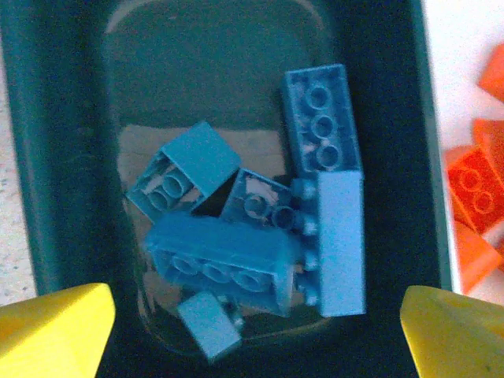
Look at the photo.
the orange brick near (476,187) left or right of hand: Right
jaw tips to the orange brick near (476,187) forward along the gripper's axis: 9.6 cm
